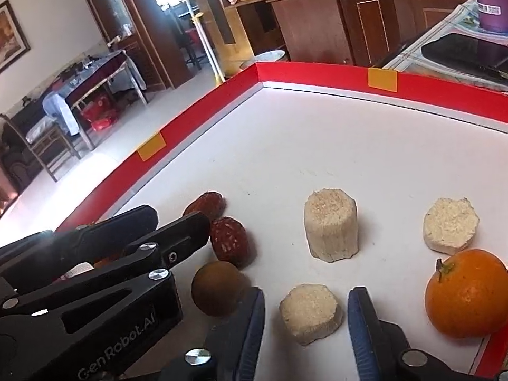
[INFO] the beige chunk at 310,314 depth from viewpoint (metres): 0.12
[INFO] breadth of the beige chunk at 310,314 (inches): 1
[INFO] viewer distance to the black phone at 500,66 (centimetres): 24
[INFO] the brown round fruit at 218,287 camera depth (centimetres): 14
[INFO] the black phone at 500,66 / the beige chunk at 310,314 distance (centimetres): 28
